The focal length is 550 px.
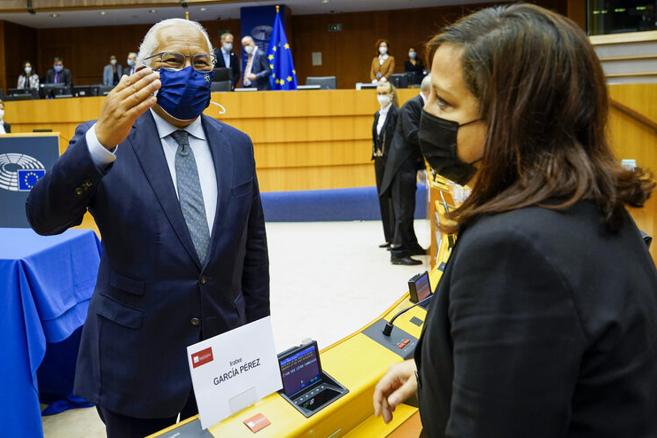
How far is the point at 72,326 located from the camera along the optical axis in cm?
234

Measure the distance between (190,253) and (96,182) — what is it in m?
0.27

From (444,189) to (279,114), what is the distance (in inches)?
156

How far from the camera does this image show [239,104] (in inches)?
293

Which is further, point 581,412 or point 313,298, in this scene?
point 313,298

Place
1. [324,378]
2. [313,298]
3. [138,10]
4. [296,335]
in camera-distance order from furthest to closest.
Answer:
1. [138,10]
2. [313,298]
3. [296,335]
4. [324,378]

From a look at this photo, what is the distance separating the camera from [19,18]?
13.7 metres

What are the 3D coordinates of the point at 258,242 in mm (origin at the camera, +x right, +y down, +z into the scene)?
(-204, 69, 1613)

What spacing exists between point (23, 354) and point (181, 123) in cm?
125

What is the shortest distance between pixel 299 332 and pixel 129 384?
2339mm

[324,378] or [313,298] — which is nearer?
[324,378]

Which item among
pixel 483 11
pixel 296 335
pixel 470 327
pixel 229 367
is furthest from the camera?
pixel 296 335

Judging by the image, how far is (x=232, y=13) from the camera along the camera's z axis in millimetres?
13423

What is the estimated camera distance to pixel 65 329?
2.27 metres

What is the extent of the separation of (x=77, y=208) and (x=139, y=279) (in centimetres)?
21

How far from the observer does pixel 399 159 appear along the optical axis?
5113 millimetres

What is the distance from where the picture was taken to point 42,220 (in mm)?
1250

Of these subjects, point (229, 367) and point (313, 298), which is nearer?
point (229, 367)

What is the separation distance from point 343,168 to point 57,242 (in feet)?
18.4

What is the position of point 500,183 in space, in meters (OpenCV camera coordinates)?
(0.22, -0.05, 0.70)

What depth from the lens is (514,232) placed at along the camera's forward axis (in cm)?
60

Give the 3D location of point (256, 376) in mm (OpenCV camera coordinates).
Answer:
(-157, 342, 1200)

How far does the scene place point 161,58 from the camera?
4.73 ft
